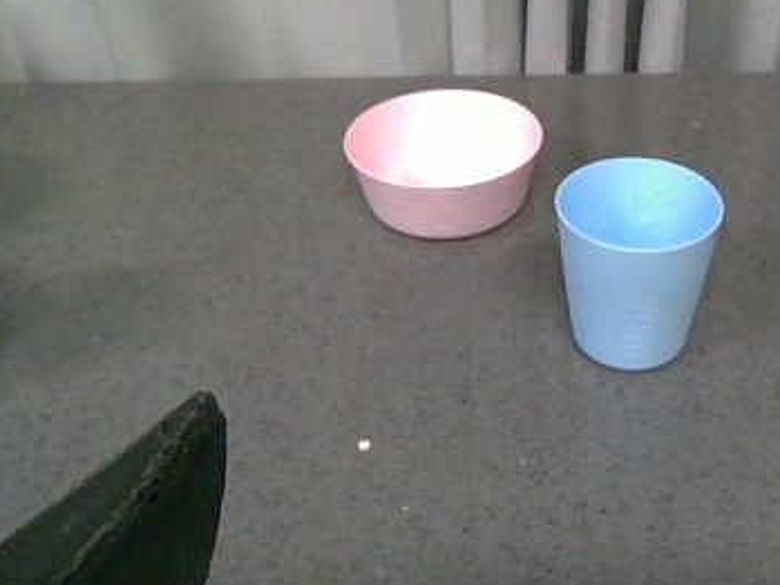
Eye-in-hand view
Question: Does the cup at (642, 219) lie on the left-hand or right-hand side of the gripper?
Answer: right

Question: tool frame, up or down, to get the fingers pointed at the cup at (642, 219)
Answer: down

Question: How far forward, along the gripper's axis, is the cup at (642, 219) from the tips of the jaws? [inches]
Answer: 12.2

